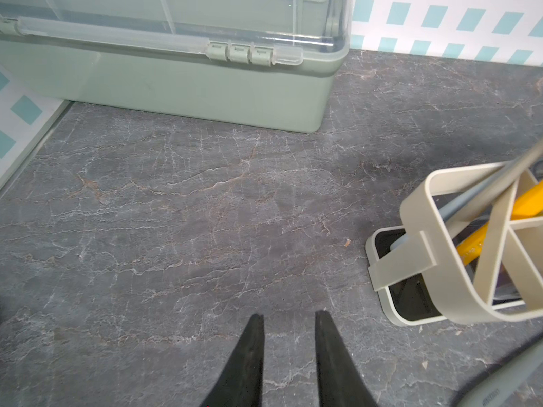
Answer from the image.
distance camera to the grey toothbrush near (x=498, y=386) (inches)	7.0
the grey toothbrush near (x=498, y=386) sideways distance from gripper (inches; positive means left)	-6.5
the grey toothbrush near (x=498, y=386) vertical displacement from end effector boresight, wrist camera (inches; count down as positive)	4.6
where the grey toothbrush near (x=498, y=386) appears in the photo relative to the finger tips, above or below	below
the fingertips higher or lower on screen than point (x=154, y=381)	higher
